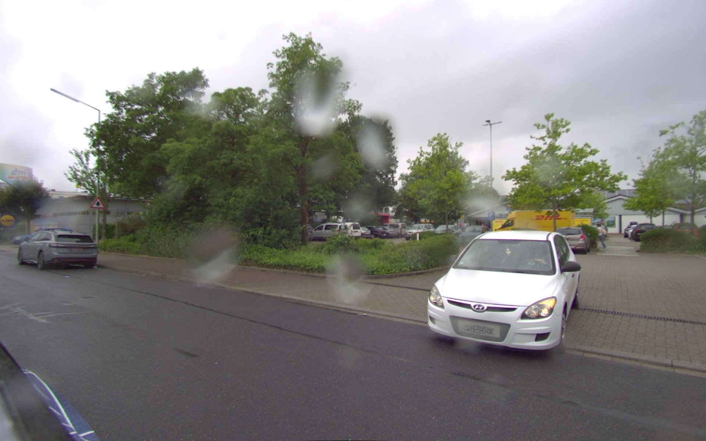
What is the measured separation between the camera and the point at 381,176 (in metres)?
53.3

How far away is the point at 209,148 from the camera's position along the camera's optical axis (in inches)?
640

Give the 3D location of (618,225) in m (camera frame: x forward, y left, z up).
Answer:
(56.80, -42.01, -0.93)

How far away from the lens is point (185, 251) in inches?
633

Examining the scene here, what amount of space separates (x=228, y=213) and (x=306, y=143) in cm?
454

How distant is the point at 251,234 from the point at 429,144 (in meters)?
20.9

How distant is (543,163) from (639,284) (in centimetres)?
1776

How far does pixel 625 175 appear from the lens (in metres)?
24.1

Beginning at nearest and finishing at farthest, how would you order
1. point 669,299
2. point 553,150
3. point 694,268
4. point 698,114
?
1. point 669,299
2. point 694,268
3. point 698,114
4. point 553,150

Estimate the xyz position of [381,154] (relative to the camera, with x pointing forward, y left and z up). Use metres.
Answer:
(55.25, -5.09, 9.47)

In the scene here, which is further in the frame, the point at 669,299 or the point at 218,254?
the point at 218,254

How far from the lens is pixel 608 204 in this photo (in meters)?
57.6

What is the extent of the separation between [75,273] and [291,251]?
27.1 feet

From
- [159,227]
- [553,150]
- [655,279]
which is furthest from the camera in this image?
[553,150]

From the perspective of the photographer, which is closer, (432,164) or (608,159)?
(608,159)

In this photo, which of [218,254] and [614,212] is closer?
[218,254]

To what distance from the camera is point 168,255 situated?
17031mm

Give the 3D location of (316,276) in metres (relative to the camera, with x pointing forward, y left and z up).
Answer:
(10.95, 0.93, -1.65)

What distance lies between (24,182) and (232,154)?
3701 cm

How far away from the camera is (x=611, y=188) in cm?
2408

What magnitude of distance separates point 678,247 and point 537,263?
21683 millimetres

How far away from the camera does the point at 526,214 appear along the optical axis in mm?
34126

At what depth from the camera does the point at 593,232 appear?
2324 cm
